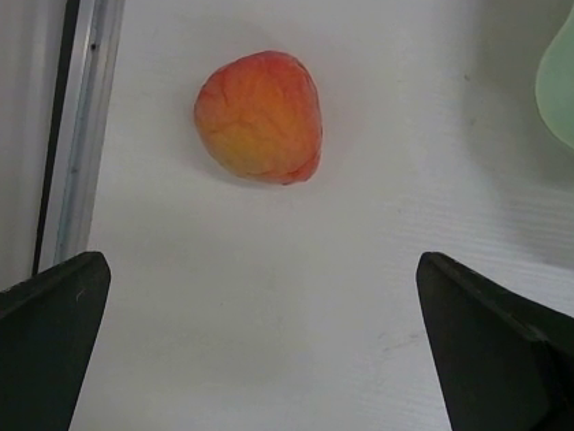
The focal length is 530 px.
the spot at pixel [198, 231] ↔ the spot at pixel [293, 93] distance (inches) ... 4
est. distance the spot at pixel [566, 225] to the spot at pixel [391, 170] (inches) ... 4
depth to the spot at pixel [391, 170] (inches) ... 12
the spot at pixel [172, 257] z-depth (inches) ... 13
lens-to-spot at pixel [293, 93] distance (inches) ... 10
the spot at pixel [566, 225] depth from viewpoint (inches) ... 12
